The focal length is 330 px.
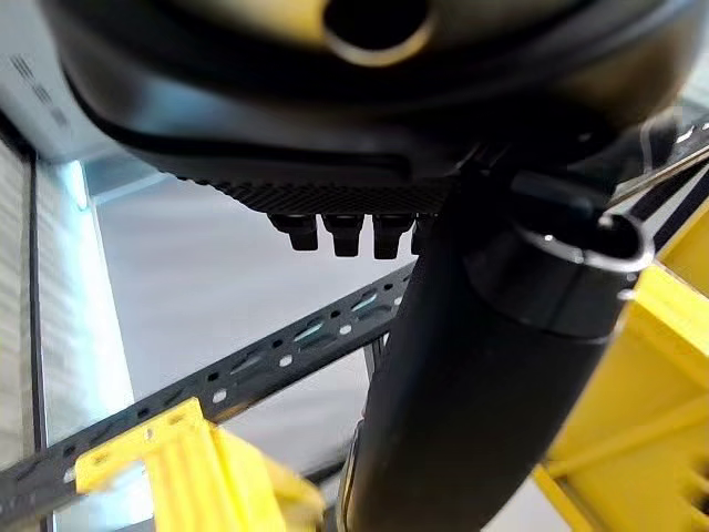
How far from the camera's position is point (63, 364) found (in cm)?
102.2

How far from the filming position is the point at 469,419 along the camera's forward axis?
6.4cm

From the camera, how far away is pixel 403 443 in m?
0.072

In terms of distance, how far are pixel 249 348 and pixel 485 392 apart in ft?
0.990

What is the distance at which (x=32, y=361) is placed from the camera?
933 mm

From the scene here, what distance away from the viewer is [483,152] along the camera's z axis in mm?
55

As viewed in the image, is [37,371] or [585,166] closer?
[585,166]

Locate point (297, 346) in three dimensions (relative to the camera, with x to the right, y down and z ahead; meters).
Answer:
(-0.071, 0.065, 0.329)

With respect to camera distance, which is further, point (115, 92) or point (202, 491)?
point (202, 491)

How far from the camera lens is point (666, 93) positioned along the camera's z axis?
0.173ft

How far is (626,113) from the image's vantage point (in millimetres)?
53

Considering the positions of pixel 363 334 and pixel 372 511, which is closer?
pixel 372 511

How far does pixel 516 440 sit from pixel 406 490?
0.102 ft

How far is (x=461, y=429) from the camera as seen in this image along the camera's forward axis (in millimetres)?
66

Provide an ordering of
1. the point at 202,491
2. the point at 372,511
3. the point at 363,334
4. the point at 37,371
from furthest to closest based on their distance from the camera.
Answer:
the point at 37,371 > the point at 363,334 > the point at 202,491 > the point at 372,511

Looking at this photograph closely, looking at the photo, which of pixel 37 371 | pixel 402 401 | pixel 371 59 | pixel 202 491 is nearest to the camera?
pixel 371 59

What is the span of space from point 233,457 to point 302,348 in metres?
0.105

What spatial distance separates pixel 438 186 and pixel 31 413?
1.232m

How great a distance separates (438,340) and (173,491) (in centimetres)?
25.2

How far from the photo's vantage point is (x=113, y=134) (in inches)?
2.22

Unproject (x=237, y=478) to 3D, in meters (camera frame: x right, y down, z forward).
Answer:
(-0.093, 0.141, 0.240)

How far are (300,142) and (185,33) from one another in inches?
0.82

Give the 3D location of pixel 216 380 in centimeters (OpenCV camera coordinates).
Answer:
(-13.8, 9.1, 30.4)
